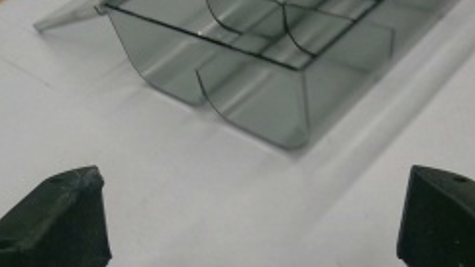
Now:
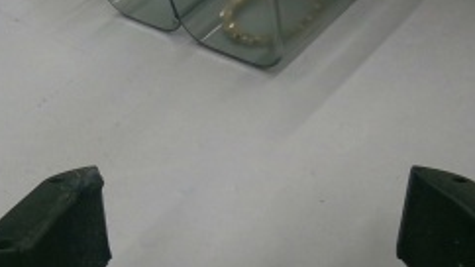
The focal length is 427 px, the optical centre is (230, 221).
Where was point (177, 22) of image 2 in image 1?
[204, 98]
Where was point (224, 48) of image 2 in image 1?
[250, 126]
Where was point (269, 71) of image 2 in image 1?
[295, 153]
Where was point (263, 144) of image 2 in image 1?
[289, 230]
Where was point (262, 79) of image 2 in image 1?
[286, 161]
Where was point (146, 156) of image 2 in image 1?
[172, 235]
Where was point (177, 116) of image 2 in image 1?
[203, 195]
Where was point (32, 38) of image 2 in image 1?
[62, 104]
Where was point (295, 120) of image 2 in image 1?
[320, 206]
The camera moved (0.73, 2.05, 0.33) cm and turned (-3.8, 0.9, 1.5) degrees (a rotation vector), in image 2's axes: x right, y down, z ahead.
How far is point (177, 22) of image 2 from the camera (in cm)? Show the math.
Match in image 1: (204, 98)
Lens distortion: small
With the camera's turn undone = (204, 98) rotated by (3.8, -0.9, -1.5) degrees = (193, 67)
Parallax in y = 67 - 22 = 45 px
Pixels from centre = 67 - 221 = -154 px
Depth = (focal length * move down - pixels from centre * move ahead) / parallax = (427 * 2.05 - (-154) * 0.33) / 45 = (875.35 - (-50.82)) / 45 = 926.17 / 45 = 20.6 cm
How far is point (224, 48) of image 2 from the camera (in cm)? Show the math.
Match in image 1: (250, 126)
Lens distortion: small
With the camera's turn undone = (250, 126) rotated by (3.8, -0.9, -1.5) degrees = (241, 95)
Parallax in y = 95 - 48 = 47 px
Pixels from centre = 95 - 221 = -126 px
Depth = (focal length * move down - pixels from centre * move ahead) / parallax = (427 * 2.05 - (-126) * 0.33) / 47 = (875.35 - (-41.58)) / 47 = 916.93 / 47 = 19.5 cm
